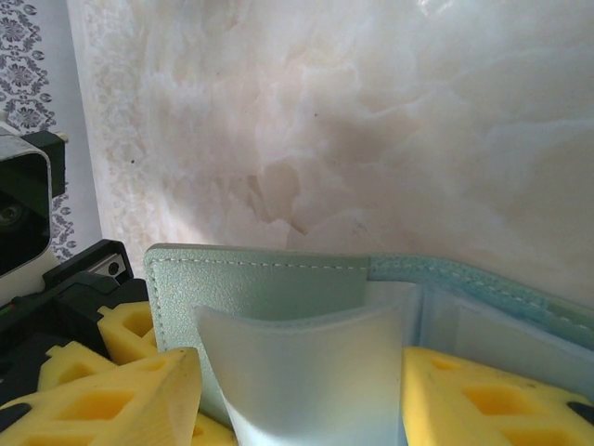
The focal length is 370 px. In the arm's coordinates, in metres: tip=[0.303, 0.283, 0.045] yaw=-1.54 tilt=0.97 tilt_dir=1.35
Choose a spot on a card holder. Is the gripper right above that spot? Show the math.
Card holder: at (260, 268)
Spot straight below the gripper: (299, 365)
Offset right in the picture ≈ -0.006 m
Offset up in the picture ≈ 0.026 m
Picture right, in the arm's axes = (cos(yaw), sin(yaw)) = (cos(-1.54), sin(-1.54)) = (0.031, -1.000)
Picture up, in the arm's axes = (-sin(yaw), cos(yaw)) = (1.000, 0.031)
Move = offset right × picture right + offset up × picture up = -0.006 × (0.031, -1.000) + 0.026 × (1.000, 0.031) = (0.026, 0.007) m
New position = tip + move = (0.303, 0.283) + (0.026, 0.007) = (0.329, 0.290) m
Length of the move = √(0.026² + 0.007²) = 0.027 m
Lined up (within 0.02 m)? 0.027 ≥ 0.02, so no
